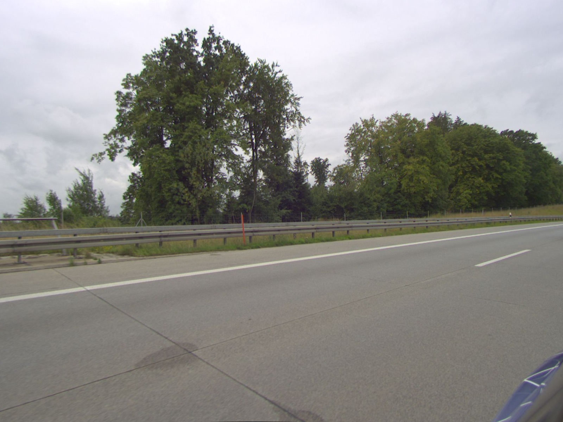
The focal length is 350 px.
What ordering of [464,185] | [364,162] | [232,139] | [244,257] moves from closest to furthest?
[244,257] → [232,139] → [364,162] → [464,185]

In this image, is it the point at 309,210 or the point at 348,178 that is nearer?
the point at 309,210

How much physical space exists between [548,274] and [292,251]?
6.71 meters

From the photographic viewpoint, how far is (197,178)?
3580 centimetres

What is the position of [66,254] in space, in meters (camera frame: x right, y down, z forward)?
(-6.37, 1.25, 9.89)

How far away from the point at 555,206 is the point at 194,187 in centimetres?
8667

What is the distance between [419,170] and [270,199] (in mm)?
33313

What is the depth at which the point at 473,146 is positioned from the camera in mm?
82842

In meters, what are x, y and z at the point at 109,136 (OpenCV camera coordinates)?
(-18.57, -7.72, 36.44)

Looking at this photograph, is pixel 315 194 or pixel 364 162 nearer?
pixel 315 194

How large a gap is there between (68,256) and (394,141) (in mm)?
60418

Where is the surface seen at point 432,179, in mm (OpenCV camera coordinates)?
(24522, -5045, 59226)

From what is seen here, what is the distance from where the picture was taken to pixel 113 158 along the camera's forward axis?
34.1 meters

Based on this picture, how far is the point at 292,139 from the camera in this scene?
58.3 m

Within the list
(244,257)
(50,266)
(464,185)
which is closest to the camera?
(50,266)

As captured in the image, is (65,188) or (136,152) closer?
(136,152)

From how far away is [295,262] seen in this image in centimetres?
956

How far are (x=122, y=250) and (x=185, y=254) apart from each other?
6.69ft

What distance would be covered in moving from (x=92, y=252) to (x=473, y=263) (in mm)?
11142

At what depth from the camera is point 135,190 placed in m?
37.4

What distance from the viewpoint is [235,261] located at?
9.64m

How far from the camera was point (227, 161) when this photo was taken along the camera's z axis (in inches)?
1360

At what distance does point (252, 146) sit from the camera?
4375 cm
